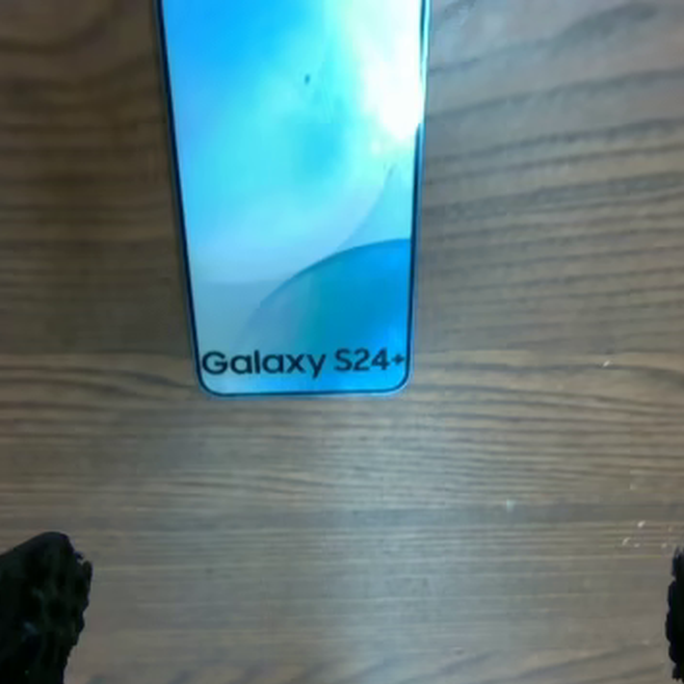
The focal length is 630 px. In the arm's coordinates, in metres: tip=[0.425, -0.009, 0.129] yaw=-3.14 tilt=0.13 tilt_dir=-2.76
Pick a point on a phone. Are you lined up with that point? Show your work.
Phone: pixel (295, 74)
Spot straight below the gripper: (338, 301)
Offset right in the picture: about -0.011 m
Offset up in the picture: about 0.070 m
Picture right, in the arm's axes = (cos(yaw), sin(yaw)) = (cos(-3.14), sin(-3.14)) = (-1.000, -0.002)
Picture up, in the arm's axes = (-sin(yaw), cos(yaw)) = (0.002, -1.000)
Move = offset right * picture right + offset up * picture up = -0.011 * (-1.000, -0.002) + 0.070 * (0.002, -1.000) = (0.011, -0.070) m
Target = tip + move = (0.425, -0.009) + (0.011, -0.070) = (0.436, -0.079) m
Distance to move = sqrt(0.011^2 + (-0.070)^2) = 0.071 m
Lined up (within 0.02 m)? 0.071 >= 0.02, so no
